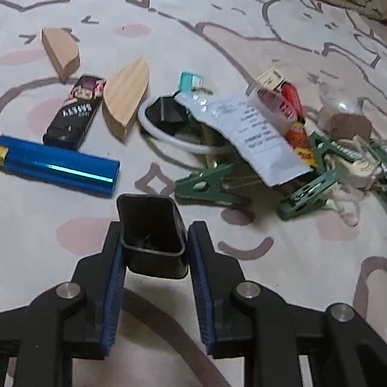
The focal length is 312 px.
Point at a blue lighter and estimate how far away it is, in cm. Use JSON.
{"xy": [54, 163], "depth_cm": 18.2}
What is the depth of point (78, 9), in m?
0.366
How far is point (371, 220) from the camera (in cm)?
20.7
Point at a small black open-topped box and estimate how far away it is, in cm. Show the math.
Location: (153, 236)
Edges: (149, 195), (157, 277)
Apparent size = sqrt((157 - 149)^2 + (277 - 195)^2) = 82 px
Real size ≈ 3.2 cm
Depth = focal length * real size / apparent size = 312 * 3.2 / 82 = 12.2 cm
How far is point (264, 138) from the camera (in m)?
0.200
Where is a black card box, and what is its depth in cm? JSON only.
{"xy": [76, 111], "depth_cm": 21.8}
